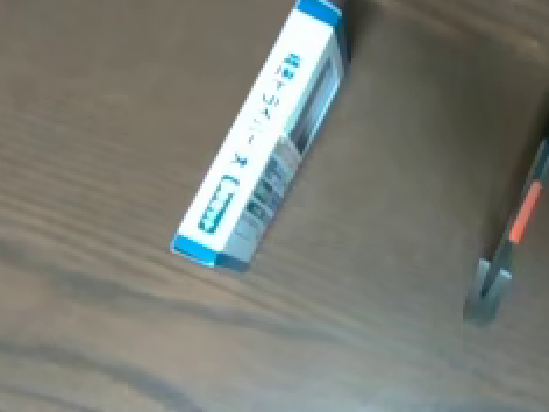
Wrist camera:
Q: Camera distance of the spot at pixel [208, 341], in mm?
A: 420 millimetres.
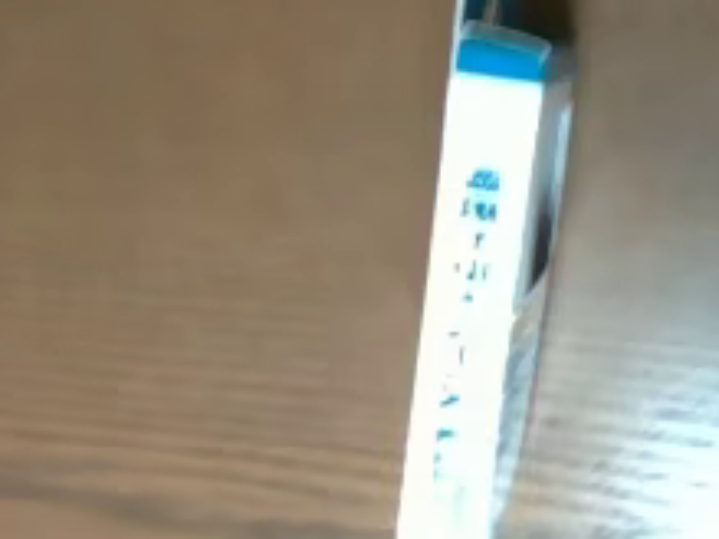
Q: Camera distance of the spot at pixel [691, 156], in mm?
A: 301 millimetres.
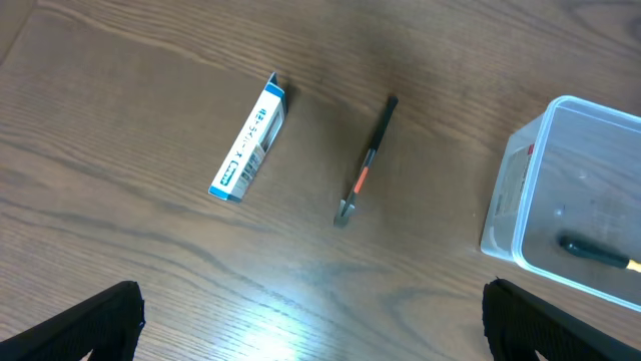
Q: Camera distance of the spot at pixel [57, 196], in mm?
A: 410 millimetres.
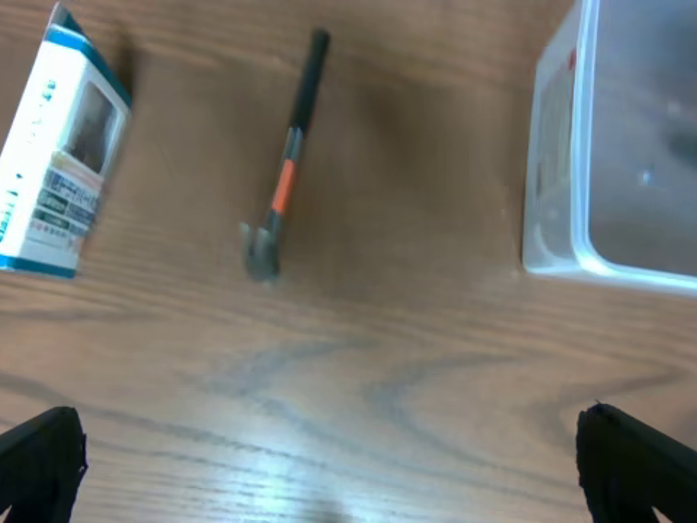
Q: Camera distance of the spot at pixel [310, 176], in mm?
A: 329 millimetres.
